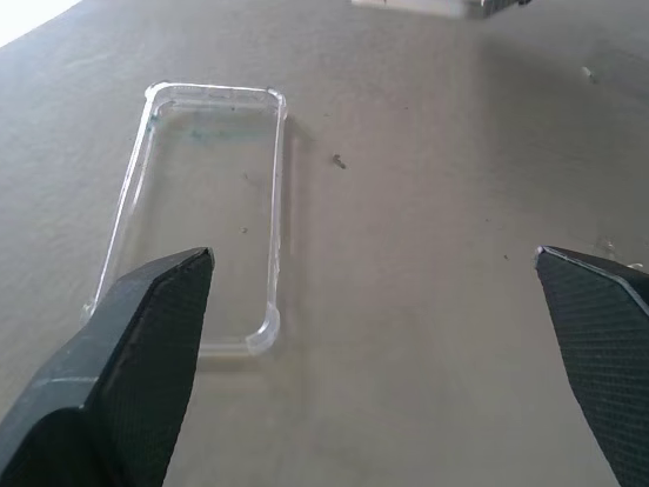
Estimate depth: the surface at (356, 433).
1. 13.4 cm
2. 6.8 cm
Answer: 1
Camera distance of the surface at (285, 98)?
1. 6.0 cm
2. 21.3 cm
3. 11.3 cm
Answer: 2
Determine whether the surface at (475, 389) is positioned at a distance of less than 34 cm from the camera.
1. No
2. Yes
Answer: 2
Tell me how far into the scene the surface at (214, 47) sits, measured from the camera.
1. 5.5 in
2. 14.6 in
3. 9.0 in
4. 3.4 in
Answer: 3
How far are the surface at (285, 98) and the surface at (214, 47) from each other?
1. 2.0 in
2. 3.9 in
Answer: 1
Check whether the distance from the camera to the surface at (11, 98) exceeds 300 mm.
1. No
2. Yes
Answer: 1
